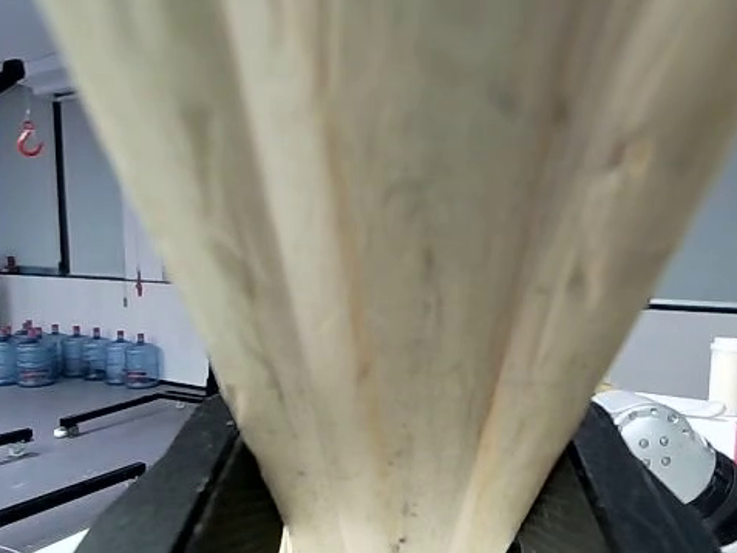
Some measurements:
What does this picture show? It shows a close-up of a pale, wood-like object between dark gripper jaws, with a workshop-like room and large blue water jugs in the background.
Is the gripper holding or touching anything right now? Yes, it appears to be gripping a pale, wood-like object with lengthwise streaks.
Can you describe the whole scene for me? A pale, streaked, wood-like object fills the middle of the view, narrowing down between two dark gripper jaws. Behind it is a room with a grey floor, blue water jugs along a white wall, black bars on casters and a red hook hanging at the upper left. On the right are a silver and black rounded device and a white cylindrical object.
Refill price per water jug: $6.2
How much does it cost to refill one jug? $6.2 per jug
Does the leg @ x=396, y=249 lie beyond 3 cm of the camera? yep
Is the point at x=703, y=57 or is the point at x=181, y=447 the farther one from the camera? point at x=181, y=447
